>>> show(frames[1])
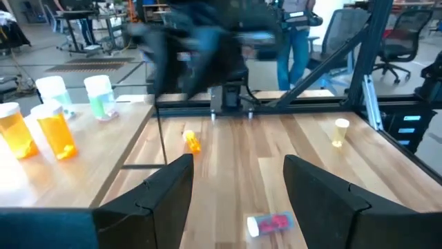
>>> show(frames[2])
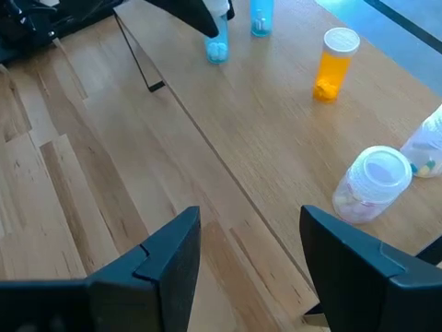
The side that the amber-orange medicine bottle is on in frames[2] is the right.
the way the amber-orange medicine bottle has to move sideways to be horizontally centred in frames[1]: right.
